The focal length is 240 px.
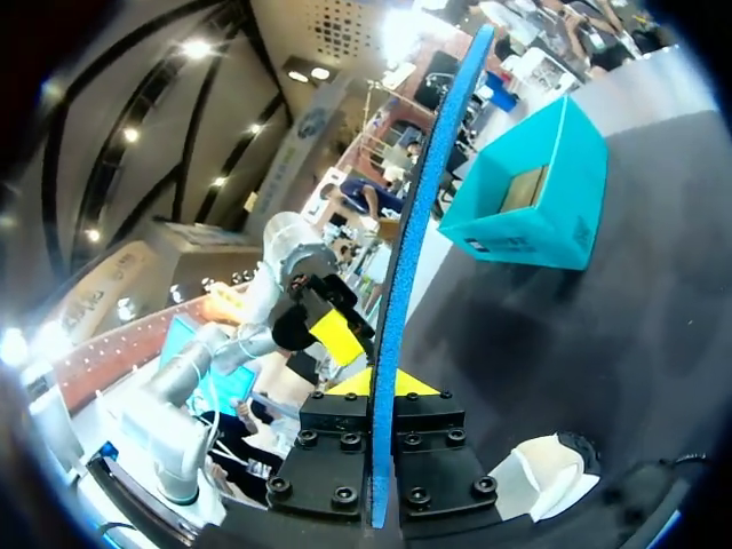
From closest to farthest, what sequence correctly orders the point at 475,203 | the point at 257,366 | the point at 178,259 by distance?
the point at 475,203 < the point at 257,366 < the point at 178,259

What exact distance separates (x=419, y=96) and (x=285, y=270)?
663.4cm

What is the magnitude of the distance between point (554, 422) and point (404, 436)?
0.272 meters

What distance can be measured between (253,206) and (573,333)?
298.97 inches

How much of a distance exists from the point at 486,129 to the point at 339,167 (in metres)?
4.072

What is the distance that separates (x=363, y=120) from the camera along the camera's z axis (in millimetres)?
5395

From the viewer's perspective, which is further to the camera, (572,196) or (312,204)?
(312,204)

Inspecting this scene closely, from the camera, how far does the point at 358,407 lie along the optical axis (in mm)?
75

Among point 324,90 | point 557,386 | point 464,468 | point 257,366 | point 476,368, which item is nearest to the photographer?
point 464,468

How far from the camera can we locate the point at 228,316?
13.151 ft

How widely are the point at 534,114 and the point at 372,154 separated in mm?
6452

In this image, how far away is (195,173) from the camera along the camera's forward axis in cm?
398.3

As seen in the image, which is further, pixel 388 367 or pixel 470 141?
pixel 470 141

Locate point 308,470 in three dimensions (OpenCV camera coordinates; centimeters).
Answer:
(-2.1, 5.4, 5.0)

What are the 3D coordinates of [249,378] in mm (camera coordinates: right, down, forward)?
(-783, 571, 1182)

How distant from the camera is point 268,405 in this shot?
1.281 m

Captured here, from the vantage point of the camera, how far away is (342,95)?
15.993ft

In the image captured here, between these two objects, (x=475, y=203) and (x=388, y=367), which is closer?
(x=388, y=367)

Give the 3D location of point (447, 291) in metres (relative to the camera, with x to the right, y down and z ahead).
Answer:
(0.191, 0.029, 0.690)

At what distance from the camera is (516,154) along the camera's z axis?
0.504 meters

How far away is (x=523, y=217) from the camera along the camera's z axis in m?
0.280

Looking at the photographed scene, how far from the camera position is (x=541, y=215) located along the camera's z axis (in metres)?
0.248

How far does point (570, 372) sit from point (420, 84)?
6841mm
